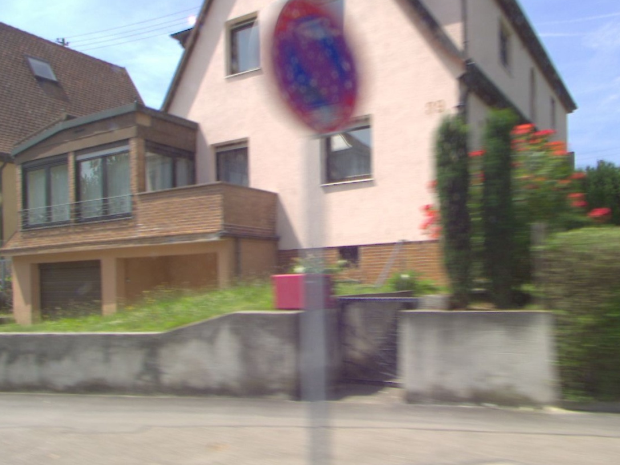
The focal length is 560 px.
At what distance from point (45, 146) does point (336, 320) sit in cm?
1131

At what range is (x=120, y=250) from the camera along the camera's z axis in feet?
44.4

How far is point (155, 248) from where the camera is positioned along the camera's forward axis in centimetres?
1285

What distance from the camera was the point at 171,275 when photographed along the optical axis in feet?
49.4

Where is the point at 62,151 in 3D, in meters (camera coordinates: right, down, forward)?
(-6.13, -1.91, 14.50)

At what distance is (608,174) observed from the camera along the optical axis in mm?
26921

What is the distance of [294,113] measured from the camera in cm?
236

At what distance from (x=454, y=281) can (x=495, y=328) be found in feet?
2.22

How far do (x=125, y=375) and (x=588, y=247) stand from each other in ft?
16.9

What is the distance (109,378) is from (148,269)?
8.21 meters

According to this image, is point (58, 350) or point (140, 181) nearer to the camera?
point (58, 350)

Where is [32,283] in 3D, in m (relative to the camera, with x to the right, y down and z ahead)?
(-7.47, 1.35, 15.51)

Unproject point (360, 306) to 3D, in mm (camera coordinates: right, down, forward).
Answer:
(671, 938, 7270)

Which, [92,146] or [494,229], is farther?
[92,146]

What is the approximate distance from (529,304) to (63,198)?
1230 cm

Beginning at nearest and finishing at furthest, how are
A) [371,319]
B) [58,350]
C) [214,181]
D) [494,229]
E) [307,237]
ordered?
[494,229] < [58,350] < [371,319] < [214,181] < [307,237]

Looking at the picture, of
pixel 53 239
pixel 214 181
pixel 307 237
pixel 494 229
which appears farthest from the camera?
pixel 53 239

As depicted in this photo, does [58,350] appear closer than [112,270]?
Yes

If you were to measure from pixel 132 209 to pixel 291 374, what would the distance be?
8.28 meters

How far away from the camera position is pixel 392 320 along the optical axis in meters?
8.00

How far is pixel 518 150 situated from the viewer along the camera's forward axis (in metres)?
5.85

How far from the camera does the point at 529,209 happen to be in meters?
6.37

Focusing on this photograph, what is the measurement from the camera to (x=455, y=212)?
5.86m
